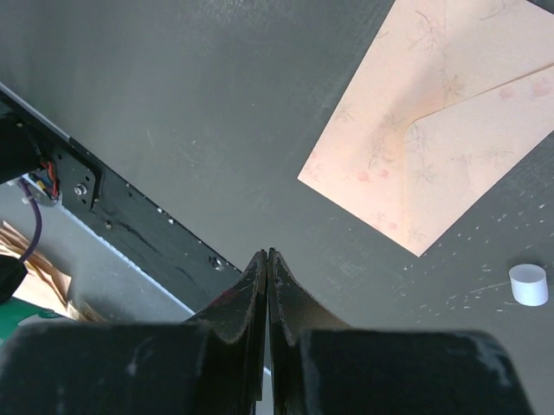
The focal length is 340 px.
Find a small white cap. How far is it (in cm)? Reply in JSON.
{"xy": [528, 277], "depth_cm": 22.3}
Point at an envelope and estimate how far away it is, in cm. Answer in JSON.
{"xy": [447, 101], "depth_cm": 19.9}
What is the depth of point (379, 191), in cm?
24.7
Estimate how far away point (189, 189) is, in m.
0.332
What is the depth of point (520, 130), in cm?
19.2
